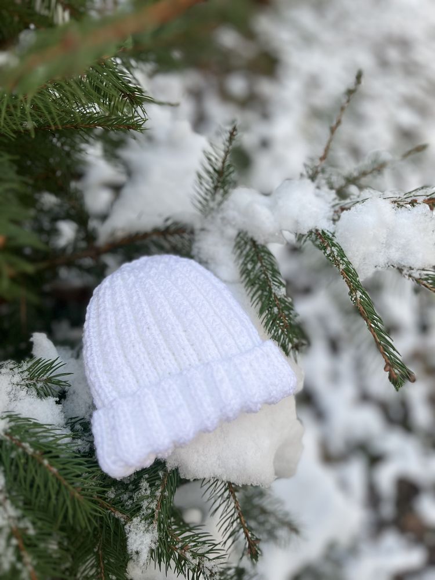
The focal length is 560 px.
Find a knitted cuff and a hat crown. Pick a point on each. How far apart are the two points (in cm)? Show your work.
Knitted cuff: at (189, 406), depth ≈ 41.1 cm
Hat crown: at (160, 325), depth ≈ 45.3 cm
Difference in the image plane ≈ 6.3 cm
Depth difference = 45.3 - 41.1 = 4.2 cm
Straight-line distance = √(difference in the image plane² + depth difference²) = √(6.3² + 4.2²) = 7.6 cm
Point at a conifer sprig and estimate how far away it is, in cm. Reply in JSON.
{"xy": [364, 307], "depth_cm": 44.2}
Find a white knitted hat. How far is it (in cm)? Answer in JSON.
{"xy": [170, 361], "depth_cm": 43.7}
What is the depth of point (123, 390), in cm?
42.7
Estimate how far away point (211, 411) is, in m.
0.41
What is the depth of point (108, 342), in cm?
44.8
